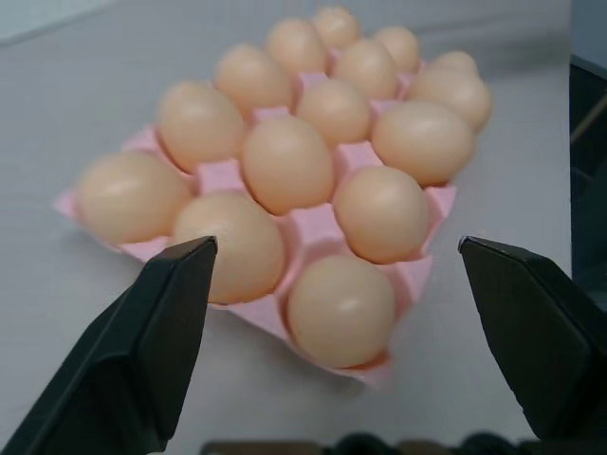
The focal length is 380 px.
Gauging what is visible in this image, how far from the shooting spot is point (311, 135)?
0.153 metres

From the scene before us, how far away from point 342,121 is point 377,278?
0.078 m

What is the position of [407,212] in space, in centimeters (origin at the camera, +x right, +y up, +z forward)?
(3.9, 0.7, 13.9)

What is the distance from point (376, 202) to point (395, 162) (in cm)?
3.6

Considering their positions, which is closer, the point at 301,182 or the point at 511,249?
the point at 511,249

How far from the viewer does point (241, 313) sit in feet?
0.387

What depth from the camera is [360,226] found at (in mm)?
140

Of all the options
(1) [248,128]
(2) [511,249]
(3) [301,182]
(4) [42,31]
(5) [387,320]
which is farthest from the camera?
(4) [42,31]

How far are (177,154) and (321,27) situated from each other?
0.145m

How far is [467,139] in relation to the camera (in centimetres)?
16.5

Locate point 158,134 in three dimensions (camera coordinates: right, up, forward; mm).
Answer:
(-62, 41, 158)

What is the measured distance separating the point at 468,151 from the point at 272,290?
10.8cm

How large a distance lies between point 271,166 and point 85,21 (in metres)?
0.232

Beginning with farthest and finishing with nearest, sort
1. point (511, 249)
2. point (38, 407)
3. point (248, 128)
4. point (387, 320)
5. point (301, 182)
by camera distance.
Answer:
point (248, 128)
point (301, 182)
point (387, 320)
point (511, 249)
point (38, 407)

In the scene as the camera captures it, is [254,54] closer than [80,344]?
No

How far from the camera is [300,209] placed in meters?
0.147

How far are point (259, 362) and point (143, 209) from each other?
6.8 centimetres

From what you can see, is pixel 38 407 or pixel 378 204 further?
pixel 378 204

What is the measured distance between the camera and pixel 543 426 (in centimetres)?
6.9

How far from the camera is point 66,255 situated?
150mm

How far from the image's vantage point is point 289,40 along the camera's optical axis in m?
0.206

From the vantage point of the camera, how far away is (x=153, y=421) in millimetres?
66

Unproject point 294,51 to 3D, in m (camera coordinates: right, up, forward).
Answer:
(-0.005, 0.100, 0.206)
